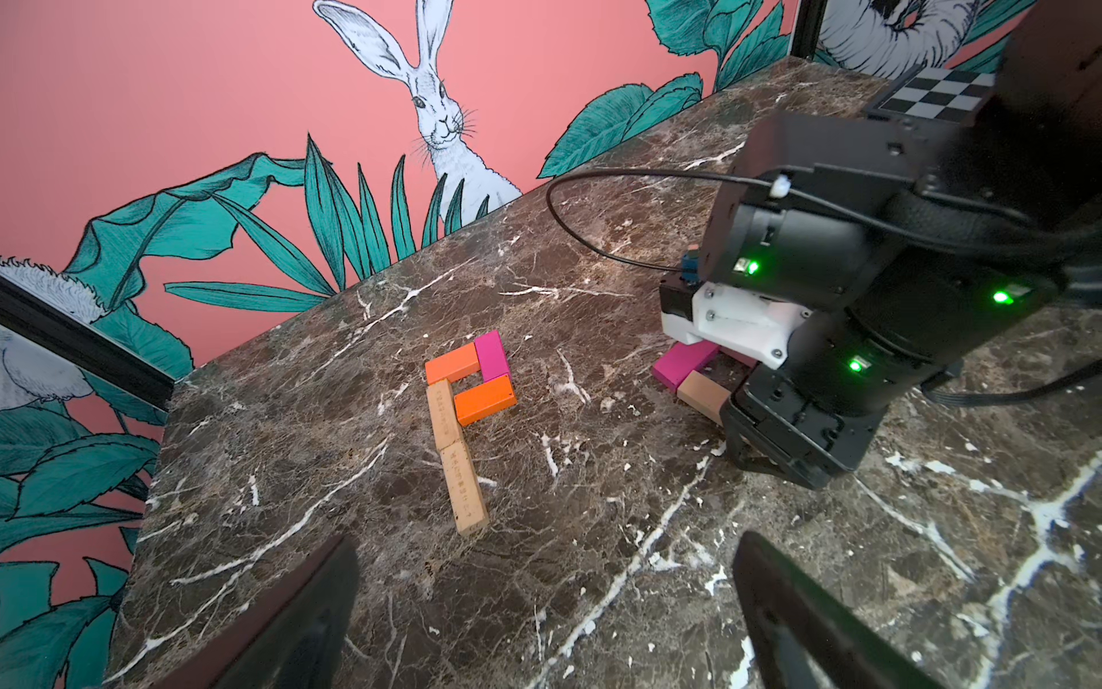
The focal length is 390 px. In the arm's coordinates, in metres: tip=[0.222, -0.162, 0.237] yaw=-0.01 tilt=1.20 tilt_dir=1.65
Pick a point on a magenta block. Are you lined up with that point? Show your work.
Magenta block: pixel (492, 356)
Going straight down, the gripper lands at: (615, 645)
Offset right in the image ≈ -0.101 m
Offset up in the image ≈ 0.236 m
Image right, in the arm's axes = (cos(yaw), sin(yaw)) = (cos(-0.01), sin(-0.01)) = (1.000, -0.010)
Image up, in the arm's axes = (-sin(yaw), cos(yaw)) = (0.010, 1.000)
Move = offset right × image right + offset up × image up = -0.101 × (1.000, -0.010) + 0.236 × (0.010, 1.000) = (-0.099, 0.237) m
Target = tip + move = (0.222, -0.162) + (-0.099, 0.237) = (0.123, 0.075) m
Length of the move = √((-0.099)² + 0.237²) = 0.257 m
Lined up (within 0.02 m)? 0.257 ≥ 0.02, so no
